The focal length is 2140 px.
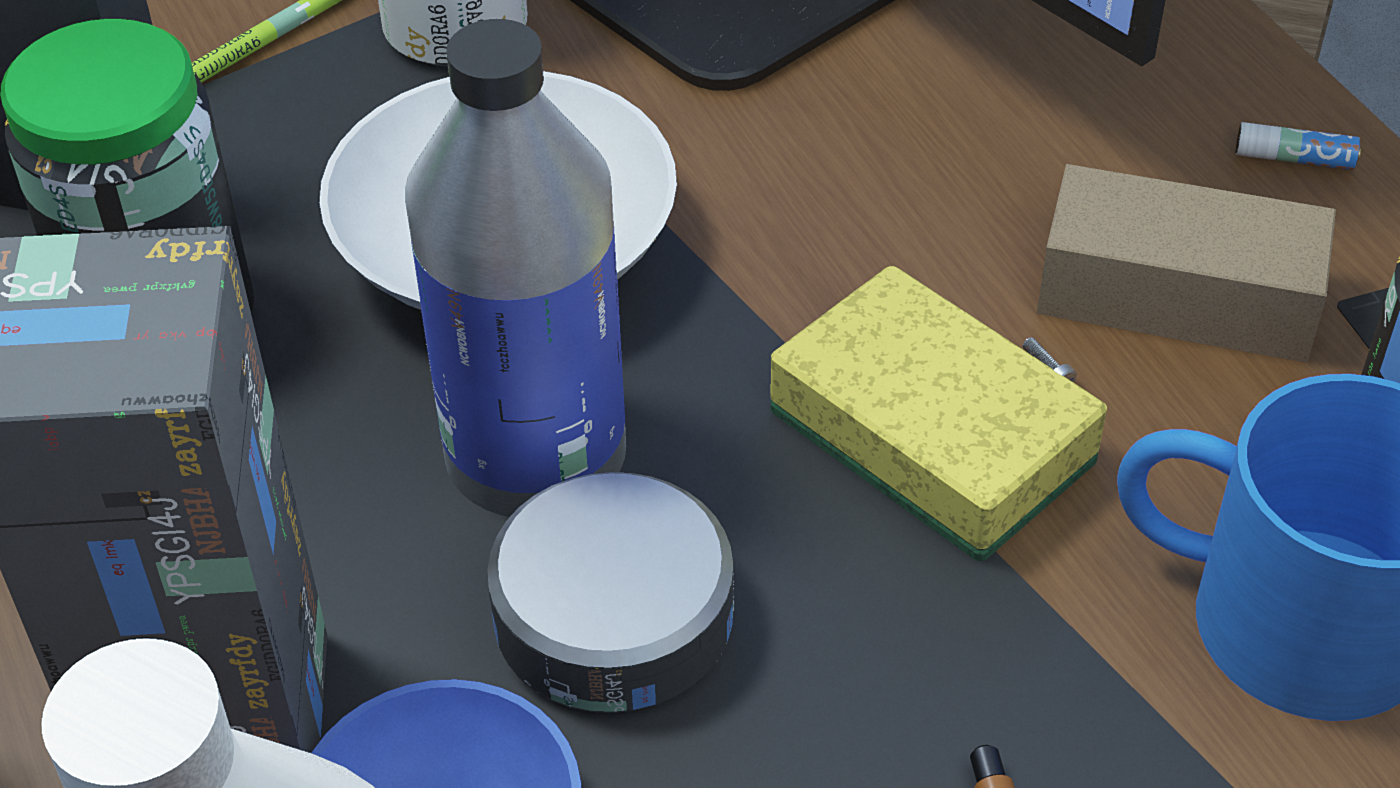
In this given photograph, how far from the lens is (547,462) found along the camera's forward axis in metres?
0.771

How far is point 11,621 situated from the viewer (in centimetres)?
76.6

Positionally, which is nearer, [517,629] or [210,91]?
[517,629]

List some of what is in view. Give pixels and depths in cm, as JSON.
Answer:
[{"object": "can", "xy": [611, 592], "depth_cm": 72.7}, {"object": "sponge", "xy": [936, 411], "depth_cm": 78.4}]

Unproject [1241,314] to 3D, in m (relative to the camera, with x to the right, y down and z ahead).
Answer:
(0.211, -0.031, 0.834)

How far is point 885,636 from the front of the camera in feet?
2.481

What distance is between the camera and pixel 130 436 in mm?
569

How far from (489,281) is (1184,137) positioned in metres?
0.373

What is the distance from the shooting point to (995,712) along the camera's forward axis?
734 millimetres

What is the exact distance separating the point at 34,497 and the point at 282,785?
218 millimetres

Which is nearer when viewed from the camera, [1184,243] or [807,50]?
[1184,243]

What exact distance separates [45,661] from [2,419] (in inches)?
4.28

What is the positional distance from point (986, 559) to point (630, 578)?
13.7 centimetres

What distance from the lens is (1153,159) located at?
3.038ft

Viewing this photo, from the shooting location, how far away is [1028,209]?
0.906 metres

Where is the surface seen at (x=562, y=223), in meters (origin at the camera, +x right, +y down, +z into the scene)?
(-0.045, -0.056, 0.697)

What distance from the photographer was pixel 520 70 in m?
0.667

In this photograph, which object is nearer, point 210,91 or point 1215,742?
point 1215,742
